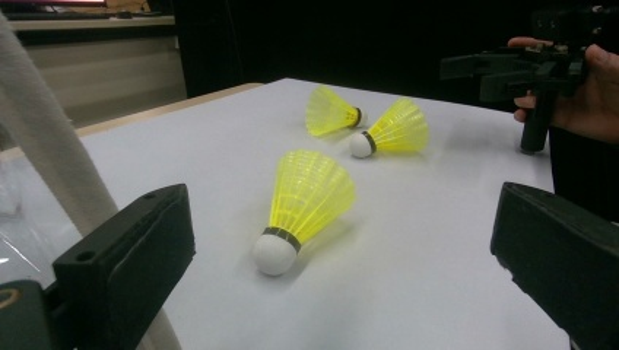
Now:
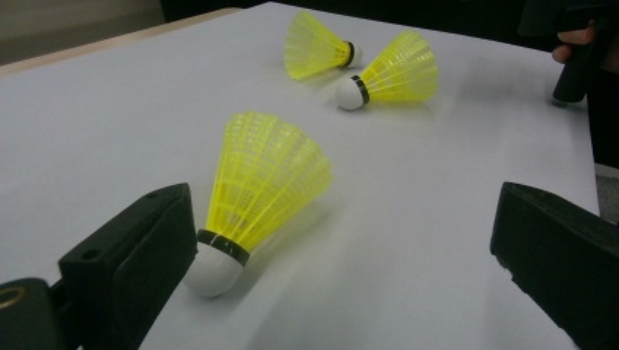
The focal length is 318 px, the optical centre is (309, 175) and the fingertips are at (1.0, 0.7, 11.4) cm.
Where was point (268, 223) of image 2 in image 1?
[314, 224]
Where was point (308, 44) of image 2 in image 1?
[325, 109]
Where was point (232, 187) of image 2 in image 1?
[289, 199]
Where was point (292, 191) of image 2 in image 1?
[330, 202]
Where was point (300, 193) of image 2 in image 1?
[334, 204]
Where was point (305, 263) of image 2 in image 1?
[339, 257]
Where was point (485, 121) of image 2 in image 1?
[468, 165]
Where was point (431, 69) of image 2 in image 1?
[423, 125]
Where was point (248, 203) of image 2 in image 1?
[301, 209]
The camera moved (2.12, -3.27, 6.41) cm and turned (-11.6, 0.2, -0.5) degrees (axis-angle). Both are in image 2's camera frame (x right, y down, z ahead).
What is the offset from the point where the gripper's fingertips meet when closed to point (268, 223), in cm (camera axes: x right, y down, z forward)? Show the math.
In image 1: (314, 224)
Lens distortion: small
Corrected for the turn = (314, 224) rotated by (11.6, -0.2, 0.5) degrees = (313, 159)
Disparity in y = 159 − 223 = -64 px
Pixels from centre = 159 − 175 = -16 px
Depth = (focal length × move down − pixels from centre × move ahead) ÷ disparity = (318 × (-3.27) − (-16) × 6.41) ÷ (-64) = (-1039.86 − (-102.56)) ÷ (-64) = -937.3 ÷ (-64) = 14.6 cm
Right of the camera = (x − centre x) × depth ÷ focal length = (268 − 309) × 14.6 ÷ 318 = -1.9 cm
Down from the camera = (y − centre y) × depth ÷ focal length = (223 − 175) × 14.6 ÷ 318 = 2.2 cm
From the fingertips = (right, down, depth) − fingertips = (-1.9, 2.2, 14.6) − (1.0, 0.7, 11.4) = (-2.9, 1.5, 3.2) cm
Would the fingertips close on that exact spot? no
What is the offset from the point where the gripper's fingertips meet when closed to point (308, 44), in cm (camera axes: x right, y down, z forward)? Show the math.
In image 1: (325, 109)
Lens distortion: small
Corrected for the turn = (325, 109) rotated by (11.6, -0.2, 0.5) degrees = (326, 38)
Disparity in x = 326 − 308 = 18 px
Pixels from centre = 326 − 309 = 17 px
Depth = (focal length × move right − pixels from centre × move ahead) ÷ disparity = (318 × 2.12 − 17 × 6.41) ÷ 18 = (674.16 − 108.97) ÷ 18 = 565.19 ÷ 18 = 31.4 cm
Right of the camera = (x − centre x) × depth ÷ focal length = (308 − 309) × 31.4 ÷ 318 = -0.1 cm
Down from the camera = (y − centre y) × depth ÷ focal length = (44 − 175) × 31.4 ÷ 318 = -12.9 cm
From the fingertips = (right, down, depth) − fingertips = (-0.1, -12.9, 31.4) − (1.0, 0.7, 11.4) = (-1.1, -13.6, 20.0) cm
Would the fingertips close on that exact spot? no
